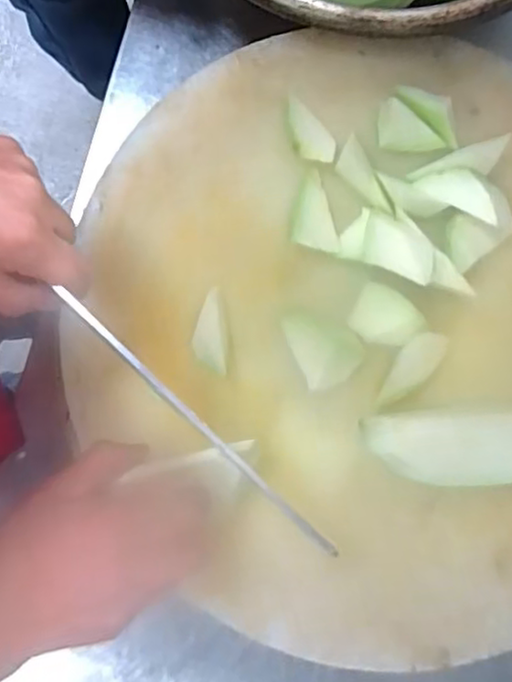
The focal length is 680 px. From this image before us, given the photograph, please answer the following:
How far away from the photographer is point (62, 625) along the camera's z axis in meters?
0.362

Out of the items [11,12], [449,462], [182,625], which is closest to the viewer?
[449,462]

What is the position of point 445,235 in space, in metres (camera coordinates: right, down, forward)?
(0.130, -0.077, 0.467)

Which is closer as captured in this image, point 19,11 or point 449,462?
point 449,462

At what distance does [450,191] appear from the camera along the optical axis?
0.452 meters

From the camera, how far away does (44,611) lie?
359mm

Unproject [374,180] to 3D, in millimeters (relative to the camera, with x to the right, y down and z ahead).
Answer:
(83, -115, 465)

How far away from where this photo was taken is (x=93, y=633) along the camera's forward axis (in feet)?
1.218

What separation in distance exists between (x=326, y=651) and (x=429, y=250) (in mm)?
254

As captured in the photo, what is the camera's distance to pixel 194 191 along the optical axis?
18.56 inches

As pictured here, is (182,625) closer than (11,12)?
Yes

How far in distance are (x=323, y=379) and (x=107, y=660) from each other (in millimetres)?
268

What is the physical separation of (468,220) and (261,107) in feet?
0.533

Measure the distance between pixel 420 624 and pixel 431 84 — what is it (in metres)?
0.356

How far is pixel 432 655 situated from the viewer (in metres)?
0.477

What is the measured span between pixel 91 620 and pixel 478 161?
35.3 cm

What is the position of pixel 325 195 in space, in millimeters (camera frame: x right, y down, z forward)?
(49, -106, 469)

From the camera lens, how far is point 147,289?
47.2cm

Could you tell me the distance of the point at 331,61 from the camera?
47.1cm

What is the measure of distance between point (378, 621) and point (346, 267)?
8.59 inches

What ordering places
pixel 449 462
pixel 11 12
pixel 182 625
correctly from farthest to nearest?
pixel 11 12 → pixel 182 625 → pixel 449 462

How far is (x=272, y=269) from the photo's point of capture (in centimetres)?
46.9
